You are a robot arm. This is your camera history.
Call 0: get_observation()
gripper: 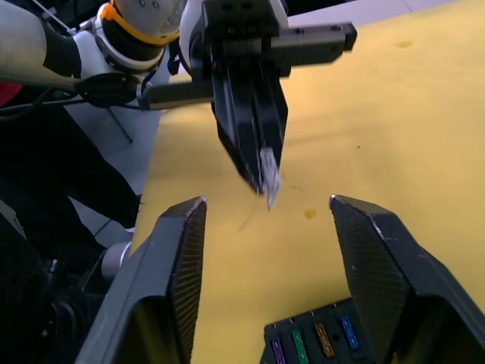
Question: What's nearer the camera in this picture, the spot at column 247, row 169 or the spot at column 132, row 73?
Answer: spot at column 247, row 169

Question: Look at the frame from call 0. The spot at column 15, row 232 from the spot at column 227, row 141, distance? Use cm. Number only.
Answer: 25.3

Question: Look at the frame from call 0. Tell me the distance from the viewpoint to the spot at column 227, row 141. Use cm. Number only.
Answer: 13.5

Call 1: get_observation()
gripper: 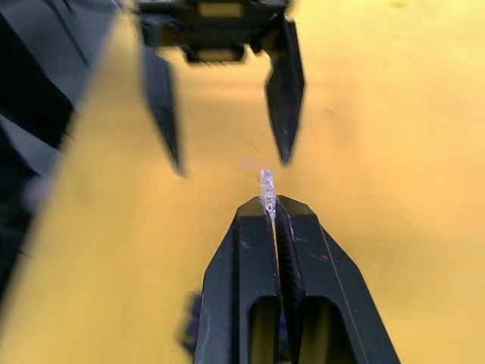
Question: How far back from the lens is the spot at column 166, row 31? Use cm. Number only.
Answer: 14.1

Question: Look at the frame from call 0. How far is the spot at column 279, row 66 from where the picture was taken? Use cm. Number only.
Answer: 15.8

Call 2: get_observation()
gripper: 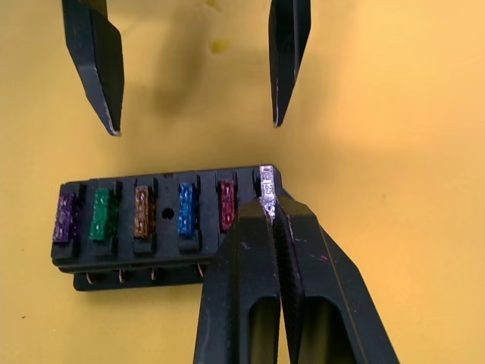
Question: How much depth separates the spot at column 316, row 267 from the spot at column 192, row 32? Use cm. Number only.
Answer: 11.3

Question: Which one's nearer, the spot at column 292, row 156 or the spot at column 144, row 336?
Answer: spot at column 144, row 336

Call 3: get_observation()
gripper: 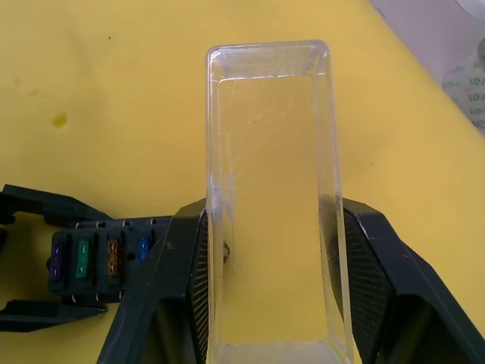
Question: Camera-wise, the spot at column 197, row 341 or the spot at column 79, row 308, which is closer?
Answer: spot at column 197, row 341

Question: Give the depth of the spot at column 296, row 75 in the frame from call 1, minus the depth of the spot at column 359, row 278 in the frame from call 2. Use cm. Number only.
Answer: 7.9

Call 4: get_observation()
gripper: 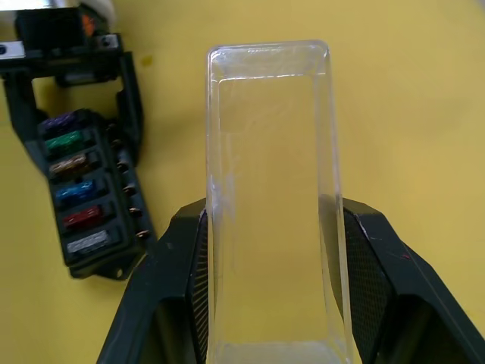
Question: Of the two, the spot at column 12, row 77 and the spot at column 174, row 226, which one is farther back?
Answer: spot at column 12, row 77

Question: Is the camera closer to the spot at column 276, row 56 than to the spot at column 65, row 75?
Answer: yep

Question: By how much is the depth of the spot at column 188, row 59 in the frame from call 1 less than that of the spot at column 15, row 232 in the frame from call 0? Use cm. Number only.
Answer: 10.1

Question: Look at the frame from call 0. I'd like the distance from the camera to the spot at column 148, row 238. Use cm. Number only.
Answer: 7.1

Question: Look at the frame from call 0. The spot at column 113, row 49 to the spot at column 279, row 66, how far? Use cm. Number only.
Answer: 19.0

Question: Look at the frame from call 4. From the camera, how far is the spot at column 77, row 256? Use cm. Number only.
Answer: 14.9

